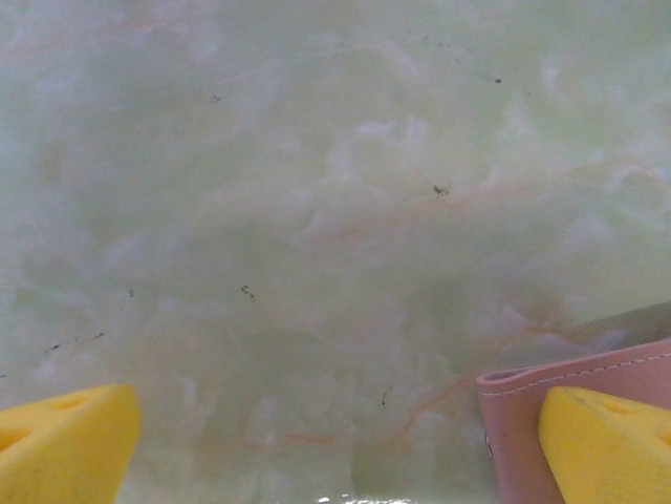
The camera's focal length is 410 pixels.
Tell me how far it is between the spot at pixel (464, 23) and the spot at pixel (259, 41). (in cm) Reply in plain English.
Just about 5.1 centimeters.
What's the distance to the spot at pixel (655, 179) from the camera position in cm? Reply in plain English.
That's 10.0 centimeters.
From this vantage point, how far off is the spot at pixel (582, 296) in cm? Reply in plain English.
10.0 centimeters, roughly.
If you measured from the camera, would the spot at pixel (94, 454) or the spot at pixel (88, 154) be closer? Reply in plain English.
the spot at pixel (94, 454)
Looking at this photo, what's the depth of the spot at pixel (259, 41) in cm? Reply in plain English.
The camera is 10.2 centimeters from the spot at pixel (259, 41).
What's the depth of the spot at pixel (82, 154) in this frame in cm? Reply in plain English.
Roughly 10.3 centimeters from the viewpoint.
